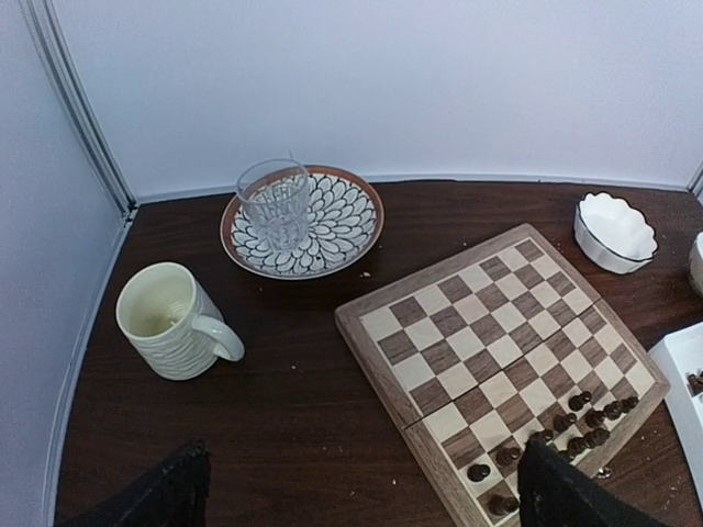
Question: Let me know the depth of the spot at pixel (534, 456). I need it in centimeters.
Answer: 8.4 cm

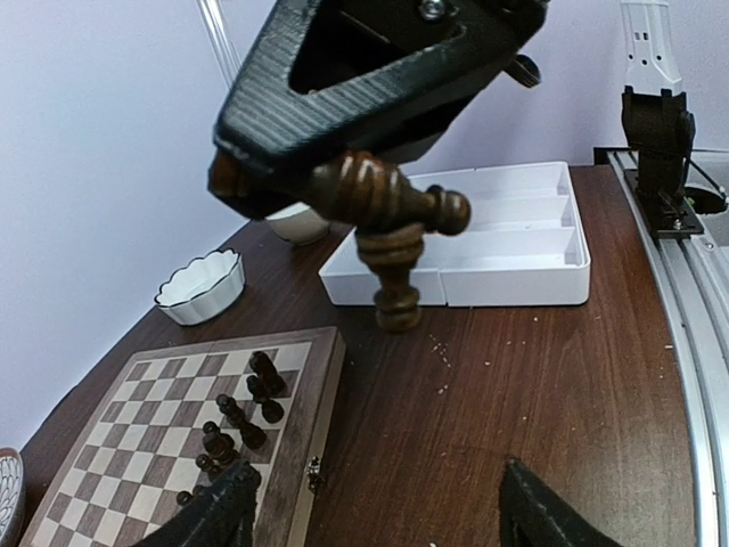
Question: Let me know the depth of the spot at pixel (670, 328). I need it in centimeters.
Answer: 25.2 cm

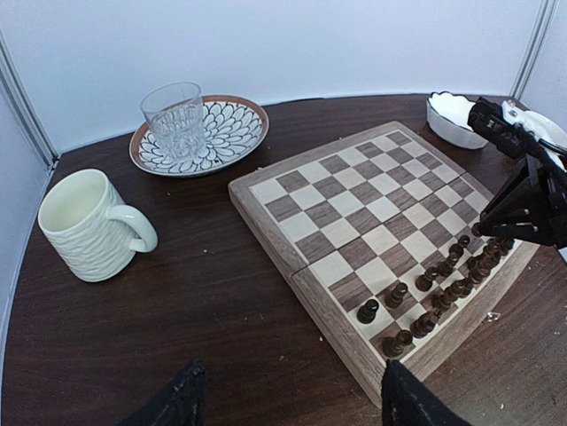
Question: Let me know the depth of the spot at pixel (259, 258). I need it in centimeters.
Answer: 30.8 cm

